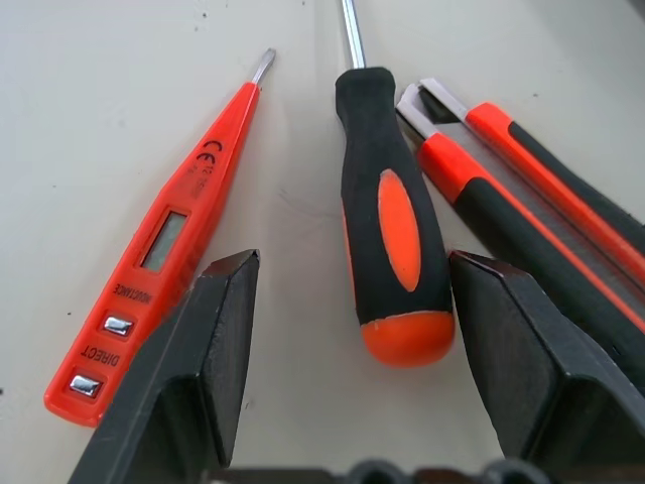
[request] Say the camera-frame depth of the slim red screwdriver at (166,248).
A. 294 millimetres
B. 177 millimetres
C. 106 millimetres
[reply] C
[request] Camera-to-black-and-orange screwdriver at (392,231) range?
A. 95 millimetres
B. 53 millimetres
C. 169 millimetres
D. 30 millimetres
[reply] A
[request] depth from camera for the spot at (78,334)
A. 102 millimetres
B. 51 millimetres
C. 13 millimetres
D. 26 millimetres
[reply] A
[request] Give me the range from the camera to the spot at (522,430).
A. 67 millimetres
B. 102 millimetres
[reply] A
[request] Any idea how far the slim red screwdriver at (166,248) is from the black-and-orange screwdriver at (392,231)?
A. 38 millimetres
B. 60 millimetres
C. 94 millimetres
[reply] B
